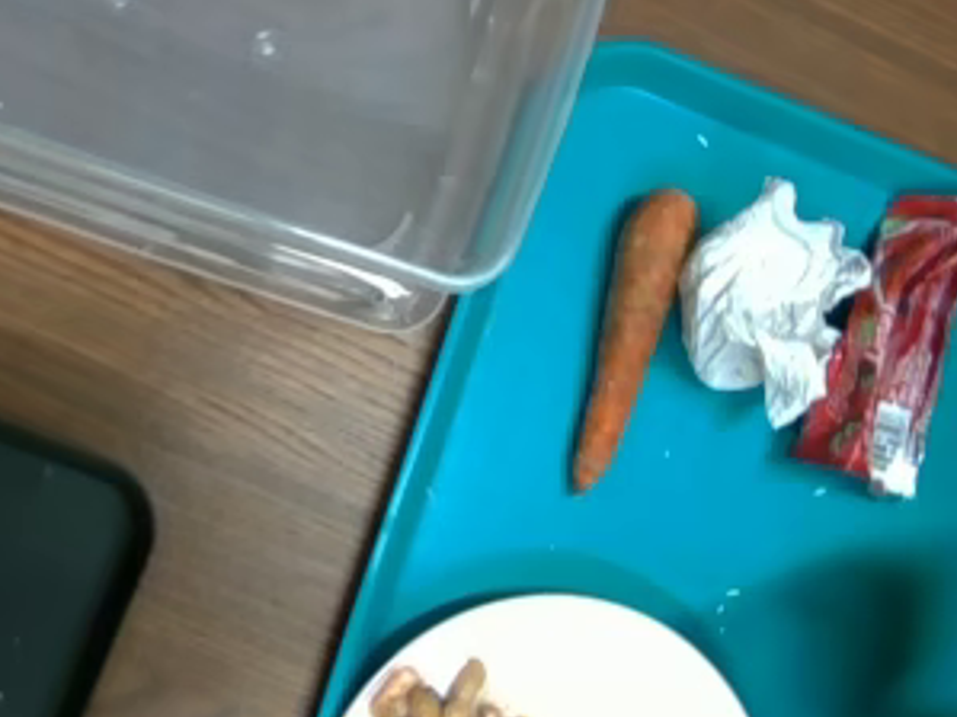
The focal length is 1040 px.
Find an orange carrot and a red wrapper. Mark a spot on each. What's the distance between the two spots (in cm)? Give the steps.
Orange carrot: at (657, 232), depth ~ 40.9 cm
Red wrapper: at (865, 427), depth ~ 42.1 cm
Offset in the image plane ~ 11.7 cm
Depth offset = 42.1 - 40.9 = 1.2 cm
Straight-line distance = sqrt(offset in the image plane**2 + depth offset**2) = sqrt(11.7**2 + 1.2**2) = 11.8 cm
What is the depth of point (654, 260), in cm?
40.9
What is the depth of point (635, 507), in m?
0.430
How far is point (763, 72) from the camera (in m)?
0.452
